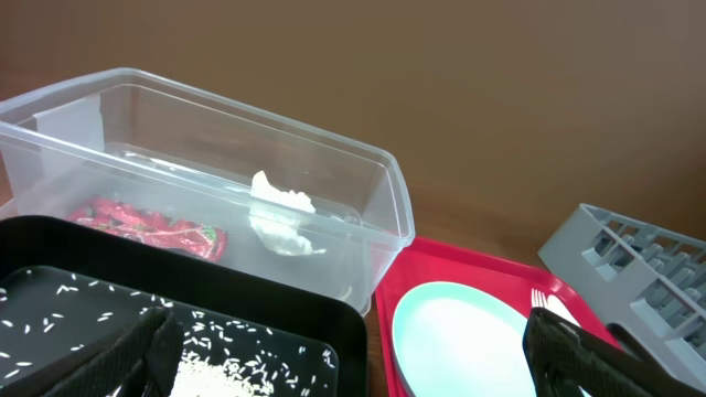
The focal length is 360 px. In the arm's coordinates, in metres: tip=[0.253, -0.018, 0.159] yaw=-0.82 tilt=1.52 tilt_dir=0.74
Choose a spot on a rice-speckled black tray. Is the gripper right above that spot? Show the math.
Rice-speckled black tray: pixel (84, 277)
Where the gripper would land: below the picture
Gap right in the picture ≈ -0.158 m
Gap up in the picture ≈ 0.140 m
Picture right, in the arm's axes = (cos(yaw), sin(yaw)) = (cos(-0.82), sin(-0.82)) = (0.682, -0.731)
Picture up, in the arm's axes = (-sin(yaw), cos(yaw)) = (0.731, 0.682)
Move = gap right × picture right + gap up × picture up = -0.158 × (0.682, -0.731) + 0.140 × (0.731, 0.682) = (-0.005, 0.211) m
Goal = tip + move = (0.253, -0.018) + (-0.005, 0.211) = (0.248, 0.193) m
Length of the move = √((-0.005)² + 0.211²) = 0.211 m
Lined up (within 0.02 m)? 0.211 ≥ 0.02, so no
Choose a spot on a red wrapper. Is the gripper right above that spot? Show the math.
Red wrapper: pixel (108, 215)
Where the gripper would land: below the picture
Gap right in the picture ≈ -0.172 m
Gap up in the picture ≈ 0.193 m
Picture right, in the arm's axes = (cos(yaw), sin(yaw)) = (cos(-0.82), sin(-0.82)) = (0.682, -0.731)
Picture up, in the arm's axes = (-sin(yaw), cos(yaw)) = (0.731, 0.682)
Move = gap right × picture right + gap up × picture up = -0.172 × (0.682, -0.731) + 0.193 × (0.731, 0.682) = (0.024, 0.257) m
Goal = tip + move = (0.253, -0.018) + (0.024, 0.257) = (0.277, 0.239) m
Length of the move = √(0.024² + 0.257²) = 0.258 m
Lined up (within 0.02 m)? 0.258 ≥ 0.02, so no
